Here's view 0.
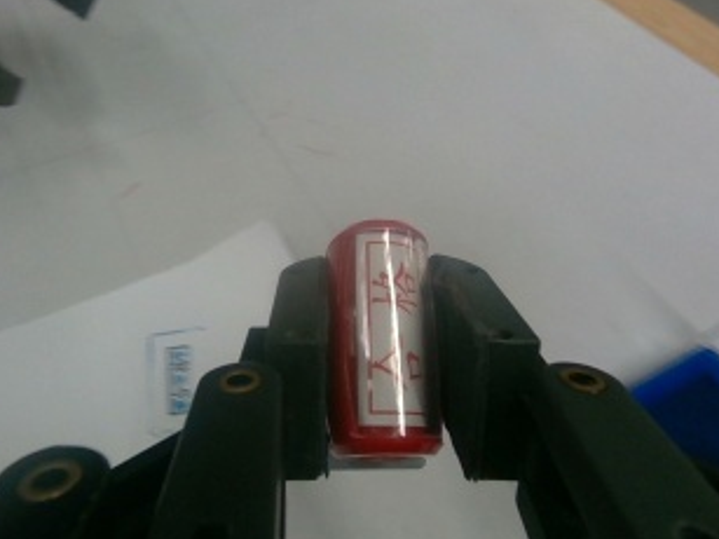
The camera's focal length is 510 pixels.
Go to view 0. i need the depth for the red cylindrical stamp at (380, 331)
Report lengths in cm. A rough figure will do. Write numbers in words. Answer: Nine centimetres
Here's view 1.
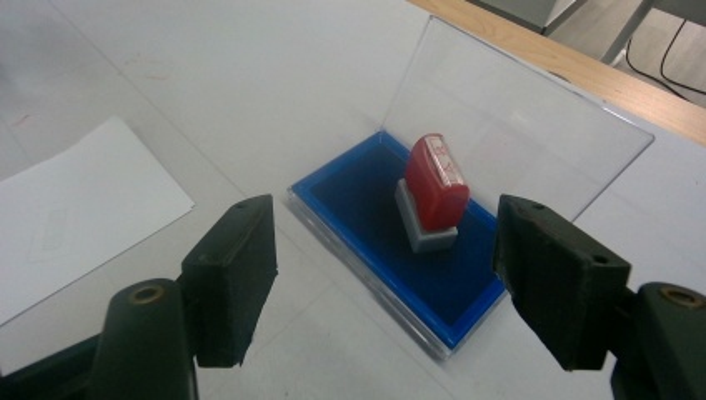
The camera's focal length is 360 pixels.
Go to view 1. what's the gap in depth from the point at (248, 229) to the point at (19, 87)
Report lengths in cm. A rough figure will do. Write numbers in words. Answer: Twenty-two centimetres
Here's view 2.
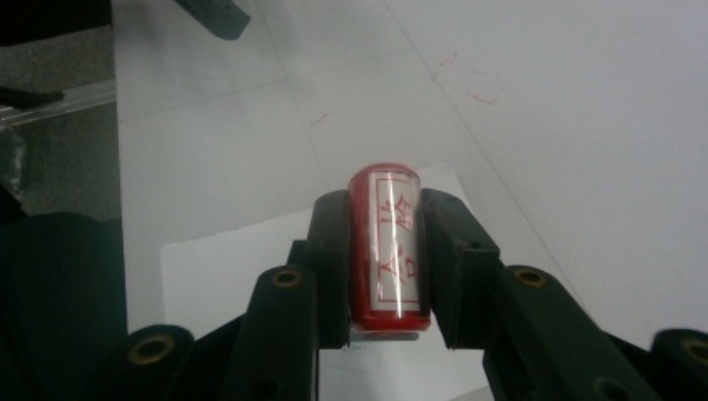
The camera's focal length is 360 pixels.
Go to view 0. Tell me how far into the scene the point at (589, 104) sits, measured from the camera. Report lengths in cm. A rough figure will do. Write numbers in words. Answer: Thirty-three centimetres
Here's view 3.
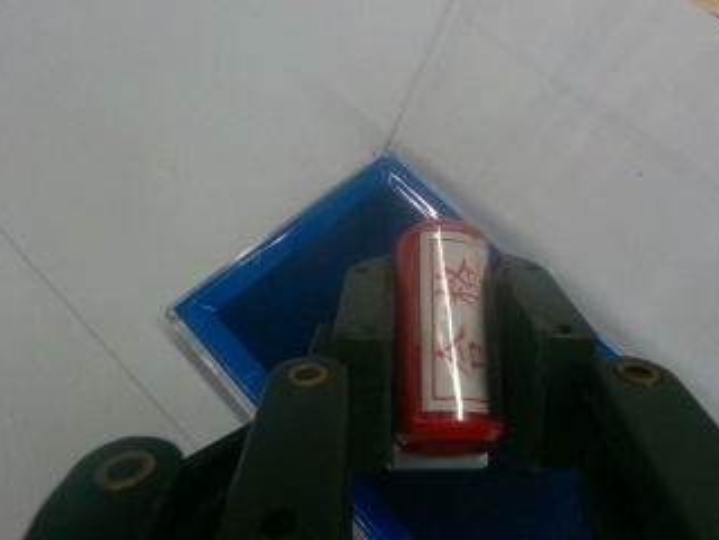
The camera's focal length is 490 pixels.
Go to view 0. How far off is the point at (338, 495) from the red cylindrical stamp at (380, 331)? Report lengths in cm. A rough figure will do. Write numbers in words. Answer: Twelve centimetres
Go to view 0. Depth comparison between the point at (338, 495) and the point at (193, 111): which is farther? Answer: The point at (193, 111)
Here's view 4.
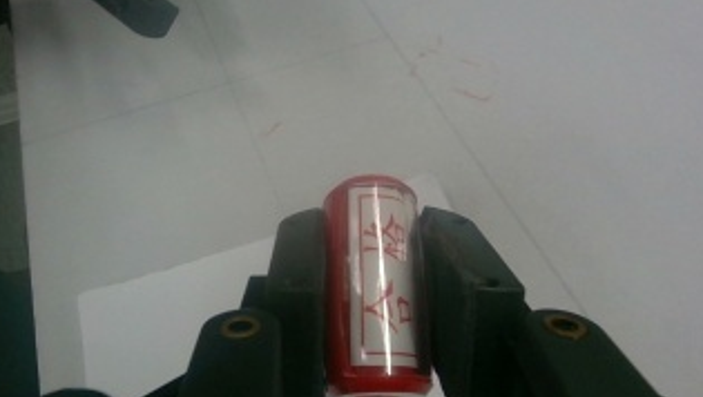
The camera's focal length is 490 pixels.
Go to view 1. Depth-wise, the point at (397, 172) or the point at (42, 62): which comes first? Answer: The point at (397, 172)
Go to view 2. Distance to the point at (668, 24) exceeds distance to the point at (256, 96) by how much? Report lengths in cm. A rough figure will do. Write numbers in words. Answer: Four centimetres
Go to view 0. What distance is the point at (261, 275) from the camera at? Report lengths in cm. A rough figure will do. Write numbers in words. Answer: Twenty-three centimetres
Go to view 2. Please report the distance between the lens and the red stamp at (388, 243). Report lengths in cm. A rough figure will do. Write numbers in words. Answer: Nine centimetres
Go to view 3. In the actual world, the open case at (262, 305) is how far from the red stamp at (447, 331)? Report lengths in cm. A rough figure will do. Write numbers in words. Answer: Seven centimetres
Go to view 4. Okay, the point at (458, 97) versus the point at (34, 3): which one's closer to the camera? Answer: The point at (458, 97)
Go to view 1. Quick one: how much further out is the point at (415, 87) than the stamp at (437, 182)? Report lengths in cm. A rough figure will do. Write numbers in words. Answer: Eight centimetres
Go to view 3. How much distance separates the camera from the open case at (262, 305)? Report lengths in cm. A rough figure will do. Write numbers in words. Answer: Fourteen centimetres
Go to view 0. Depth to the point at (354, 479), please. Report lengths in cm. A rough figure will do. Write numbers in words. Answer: Nineteen centimetres
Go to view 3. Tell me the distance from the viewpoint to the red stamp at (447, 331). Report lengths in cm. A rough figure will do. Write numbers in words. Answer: Nine centimetres
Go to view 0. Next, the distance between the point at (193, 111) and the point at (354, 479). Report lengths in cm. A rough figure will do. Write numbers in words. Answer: Twenty-two centimetres
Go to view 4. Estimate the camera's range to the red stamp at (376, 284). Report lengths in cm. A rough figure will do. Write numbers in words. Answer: Eight centimetres
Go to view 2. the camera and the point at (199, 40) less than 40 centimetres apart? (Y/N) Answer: Y
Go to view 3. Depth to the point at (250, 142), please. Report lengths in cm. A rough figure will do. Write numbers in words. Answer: Eighteen centimetres
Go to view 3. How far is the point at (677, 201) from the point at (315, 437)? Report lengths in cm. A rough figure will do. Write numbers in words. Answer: Eighteen centimetres
